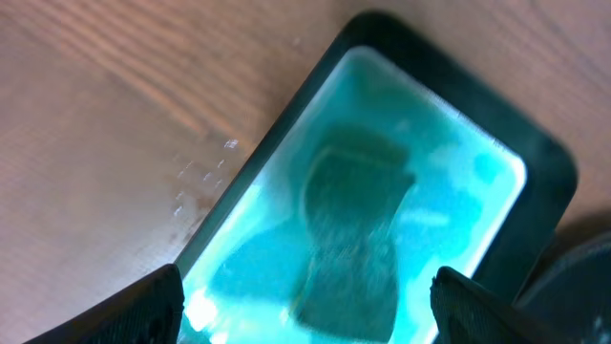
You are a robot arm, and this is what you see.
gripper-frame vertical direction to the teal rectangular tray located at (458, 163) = down
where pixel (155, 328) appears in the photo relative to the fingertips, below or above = below
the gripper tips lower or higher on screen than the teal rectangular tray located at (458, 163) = lower
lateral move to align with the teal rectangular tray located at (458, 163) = right: 11.5 cm
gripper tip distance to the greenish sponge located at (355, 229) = 10.2 cm
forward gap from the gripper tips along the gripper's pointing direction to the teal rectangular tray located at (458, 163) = 14.2 cm
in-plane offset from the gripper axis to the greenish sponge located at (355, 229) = right: 3.0 cm and down: 4.5 cm
